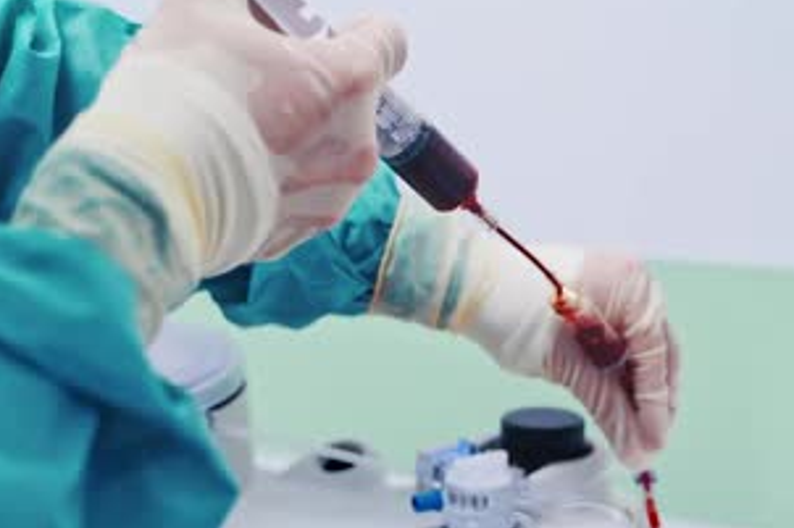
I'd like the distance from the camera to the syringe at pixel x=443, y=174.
About 81.7cm.

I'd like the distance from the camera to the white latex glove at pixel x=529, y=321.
About 92.5cm.

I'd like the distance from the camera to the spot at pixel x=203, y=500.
About 59.4cm.

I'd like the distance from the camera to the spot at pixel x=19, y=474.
About 54.4cm.

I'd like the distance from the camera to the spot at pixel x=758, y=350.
About 103.7cm.

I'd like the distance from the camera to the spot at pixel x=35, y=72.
About 83.4cm.

